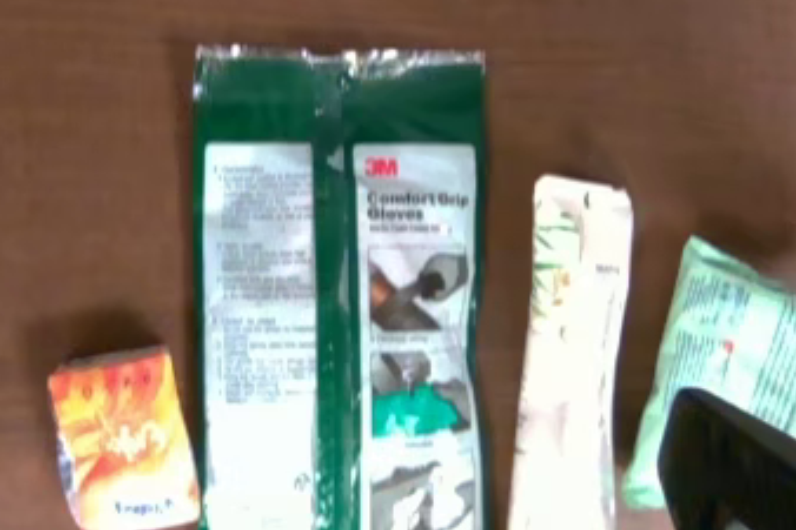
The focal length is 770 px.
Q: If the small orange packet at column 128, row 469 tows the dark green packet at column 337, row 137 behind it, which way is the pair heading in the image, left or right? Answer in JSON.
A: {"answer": "left"}
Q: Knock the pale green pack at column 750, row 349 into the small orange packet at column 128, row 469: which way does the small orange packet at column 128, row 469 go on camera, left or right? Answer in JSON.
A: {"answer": "left"}
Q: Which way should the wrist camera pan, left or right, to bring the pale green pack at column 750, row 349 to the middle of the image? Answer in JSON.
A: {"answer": "right"}
